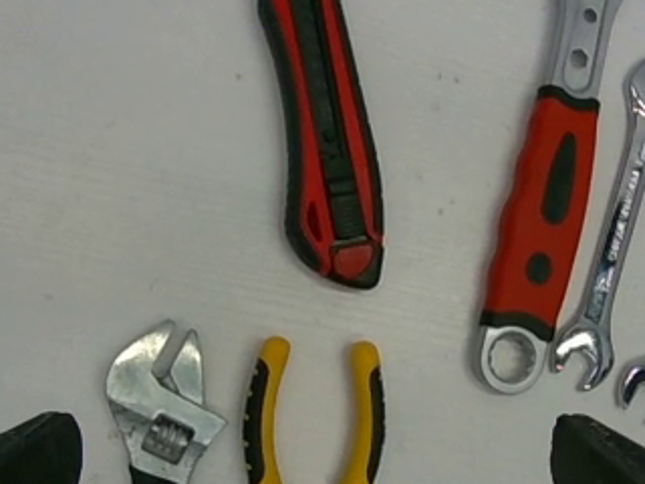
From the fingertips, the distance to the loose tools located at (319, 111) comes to 196 millimeters.
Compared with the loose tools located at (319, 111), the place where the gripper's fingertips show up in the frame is lower.
